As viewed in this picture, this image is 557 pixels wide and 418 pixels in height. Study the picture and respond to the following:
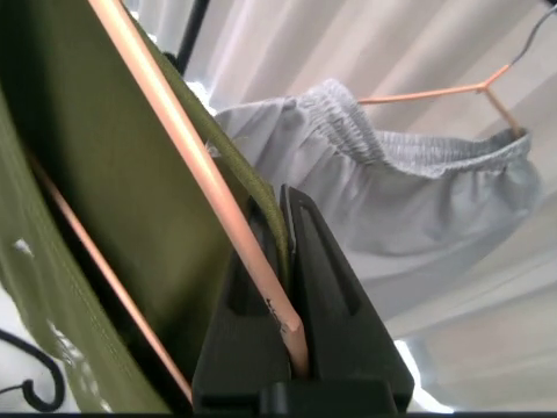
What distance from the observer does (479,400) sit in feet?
4.173

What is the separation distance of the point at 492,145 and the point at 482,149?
0.043ft

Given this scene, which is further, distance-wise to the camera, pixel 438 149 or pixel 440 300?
pixel 440 300

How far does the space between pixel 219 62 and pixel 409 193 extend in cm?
124.7

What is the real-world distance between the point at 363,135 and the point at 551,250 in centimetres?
86.5

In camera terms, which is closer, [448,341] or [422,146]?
[422,146]

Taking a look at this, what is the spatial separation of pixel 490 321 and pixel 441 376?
321 mm

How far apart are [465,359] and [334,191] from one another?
112.8 centimetres

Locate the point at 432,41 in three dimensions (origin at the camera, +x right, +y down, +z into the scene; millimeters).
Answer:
(376, -414, 949)

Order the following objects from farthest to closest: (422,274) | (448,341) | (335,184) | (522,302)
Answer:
(448,341)
(522,302)
(422,274)
(335,184)

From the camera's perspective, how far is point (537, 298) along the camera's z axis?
1.031 m

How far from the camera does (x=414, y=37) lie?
0.974 meters

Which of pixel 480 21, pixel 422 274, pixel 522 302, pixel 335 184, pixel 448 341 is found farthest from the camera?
pixel 448 341

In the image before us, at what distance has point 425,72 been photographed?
0.990 meters

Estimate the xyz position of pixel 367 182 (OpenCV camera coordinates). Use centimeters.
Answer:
(9.3, -2.8, 40.9)

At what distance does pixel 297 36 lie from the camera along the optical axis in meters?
1.202

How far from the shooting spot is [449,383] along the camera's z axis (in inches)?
52.17

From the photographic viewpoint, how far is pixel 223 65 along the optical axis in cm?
147.0

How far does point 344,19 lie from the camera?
108.5cm

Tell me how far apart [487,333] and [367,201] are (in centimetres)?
97.8

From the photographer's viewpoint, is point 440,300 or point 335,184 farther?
point 440,300

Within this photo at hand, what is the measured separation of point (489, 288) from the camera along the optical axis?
111.4cm

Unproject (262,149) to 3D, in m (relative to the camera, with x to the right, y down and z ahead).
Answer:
(-0.016, -0.058, 0.361)
